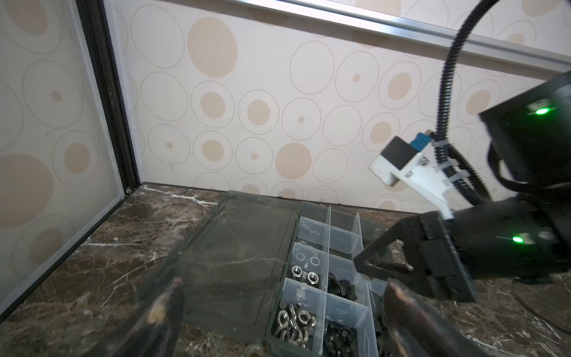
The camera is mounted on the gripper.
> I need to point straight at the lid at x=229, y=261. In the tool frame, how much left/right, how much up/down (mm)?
102 mm left and 216 mm down.
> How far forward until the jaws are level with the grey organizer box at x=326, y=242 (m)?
0.24 m.
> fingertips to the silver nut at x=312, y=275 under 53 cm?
Yes.
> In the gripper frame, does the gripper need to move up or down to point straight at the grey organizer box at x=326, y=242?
Down.
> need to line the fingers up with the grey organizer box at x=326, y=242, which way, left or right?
Right.
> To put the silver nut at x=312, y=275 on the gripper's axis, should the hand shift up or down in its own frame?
Down.
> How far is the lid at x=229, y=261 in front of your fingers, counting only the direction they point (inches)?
8 in.
